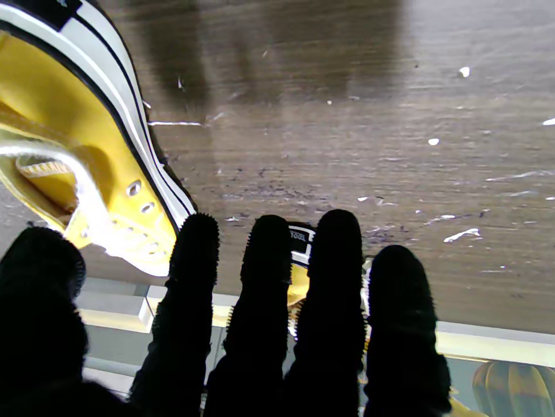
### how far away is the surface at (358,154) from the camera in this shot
I'd estimate 7.2 in.

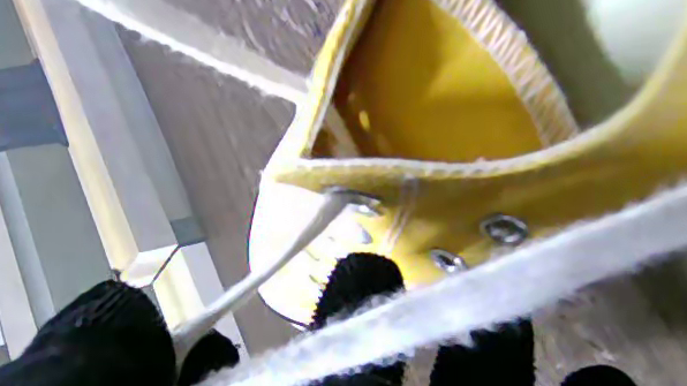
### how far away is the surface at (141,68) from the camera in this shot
I'd estimate 23.5 in.

